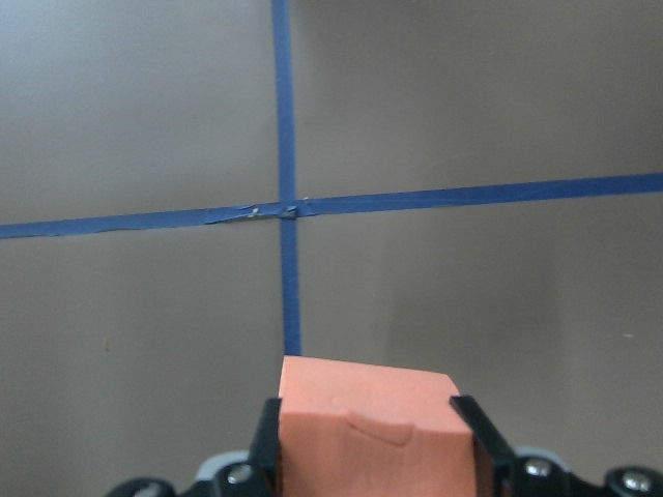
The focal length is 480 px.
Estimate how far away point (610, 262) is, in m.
0.247
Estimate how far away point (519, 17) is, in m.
0.263
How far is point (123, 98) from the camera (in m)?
0.297
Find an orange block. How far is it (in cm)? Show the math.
Pixel: (367, 430)
Endpoints: (280, 426), (466, 426)
Size in pixels = 466 - 280 = 186 px
Real size ~ 5.3 cm
Distance from the camera = focal length * real size / size in pixels = 480 * 5.3 / 186 = 13.7 cm
